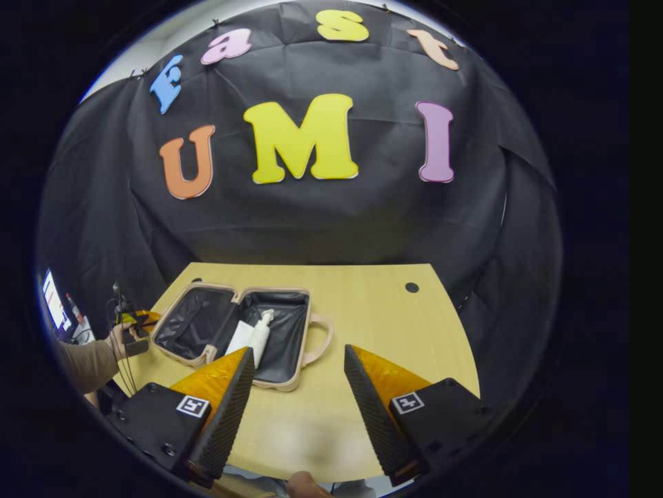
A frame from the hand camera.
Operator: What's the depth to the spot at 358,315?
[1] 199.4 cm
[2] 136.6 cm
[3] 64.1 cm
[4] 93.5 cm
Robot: [3] 64.1 cm
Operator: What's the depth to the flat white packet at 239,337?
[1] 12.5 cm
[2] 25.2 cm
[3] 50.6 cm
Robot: [3] 50.6 cm
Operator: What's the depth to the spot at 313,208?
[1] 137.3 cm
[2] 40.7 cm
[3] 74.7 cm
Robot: [3] 74.7 cm
